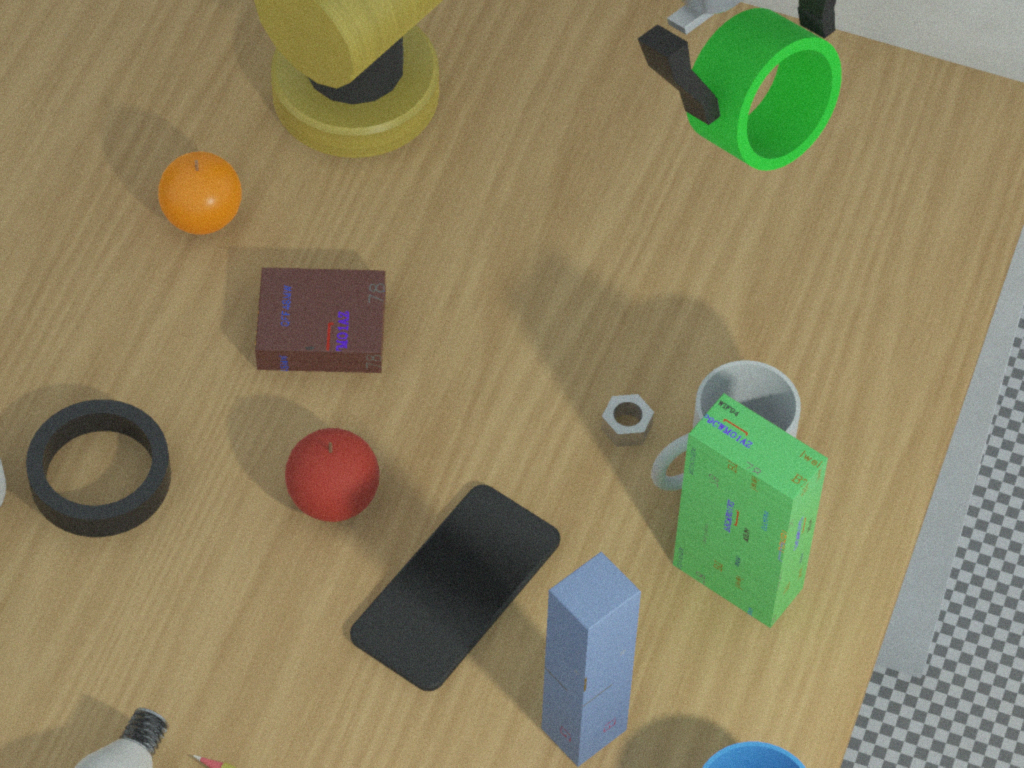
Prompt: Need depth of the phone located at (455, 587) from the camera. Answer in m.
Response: 2.07 m

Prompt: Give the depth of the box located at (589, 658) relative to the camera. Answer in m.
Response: 1.88 m

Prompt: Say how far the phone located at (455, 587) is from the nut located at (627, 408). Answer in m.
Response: 0.19 m

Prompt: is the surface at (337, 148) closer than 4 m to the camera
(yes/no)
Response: yes

